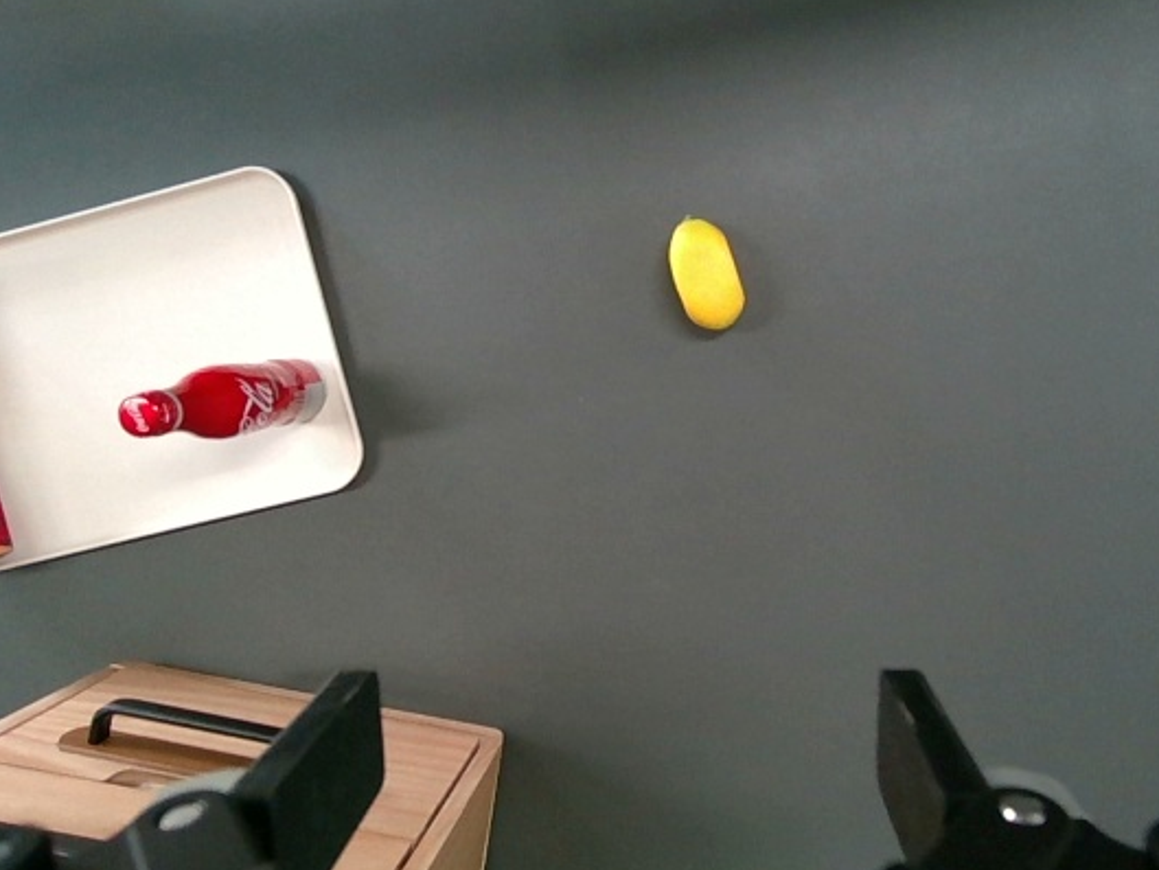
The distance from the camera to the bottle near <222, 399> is 20.9 in.
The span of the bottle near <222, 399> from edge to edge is 1.9 in.
